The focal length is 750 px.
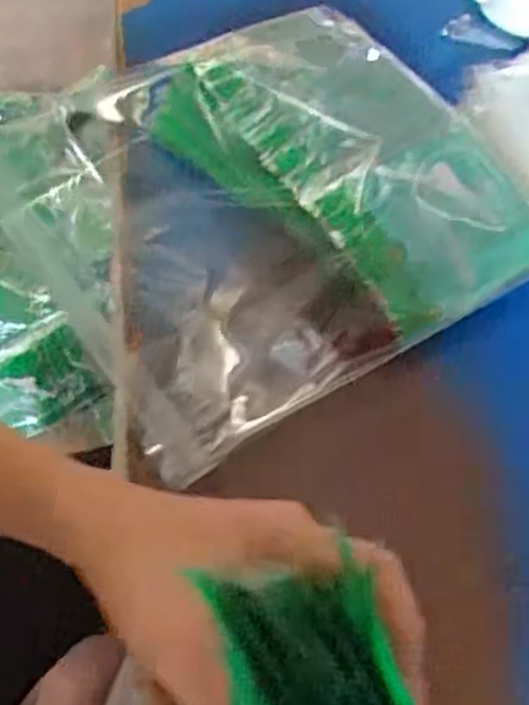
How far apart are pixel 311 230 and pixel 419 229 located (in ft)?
0.210

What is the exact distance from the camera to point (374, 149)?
0.450 m

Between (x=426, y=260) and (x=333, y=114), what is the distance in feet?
0.374

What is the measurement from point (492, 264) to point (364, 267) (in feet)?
0.272

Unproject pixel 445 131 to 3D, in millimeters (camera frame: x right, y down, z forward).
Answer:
(114, -140, 468)

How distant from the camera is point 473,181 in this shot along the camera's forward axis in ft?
1.498

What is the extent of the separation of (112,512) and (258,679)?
118 mm

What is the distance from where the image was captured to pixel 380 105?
47.0cm

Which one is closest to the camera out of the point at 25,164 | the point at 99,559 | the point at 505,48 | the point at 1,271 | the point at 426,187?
the point at 99,559

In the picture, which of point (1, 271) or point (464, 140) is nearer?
point (464, 140)

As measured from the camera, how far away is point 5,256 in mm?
1251

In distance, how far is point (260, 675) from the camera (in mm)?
224

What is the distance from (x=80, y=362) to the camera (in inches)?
45.13

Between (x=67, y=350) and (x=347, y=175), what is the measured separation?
0.790 metres

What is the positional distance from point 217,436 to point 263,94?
0.226 m

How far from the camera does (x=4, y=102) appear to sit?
4.941ft

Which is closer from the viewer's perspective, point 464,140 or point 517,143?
point 464,140

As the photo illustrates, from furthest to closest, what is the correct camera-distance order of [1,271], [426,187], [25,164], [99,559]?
[25,164], [1,271], [426,187], [99,559]

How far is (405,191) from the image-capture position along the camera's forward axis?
1.471ft

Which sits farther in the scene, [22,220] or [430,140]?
[22,220]

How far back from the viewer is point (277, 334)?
448 mm

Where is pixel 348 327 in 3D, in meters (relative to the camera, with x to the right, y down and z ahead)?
(0.049, -0.015, 0.438)

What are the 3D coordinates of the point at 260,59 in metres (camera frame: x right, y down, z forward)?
(-0.003, -0.199, 0.498)
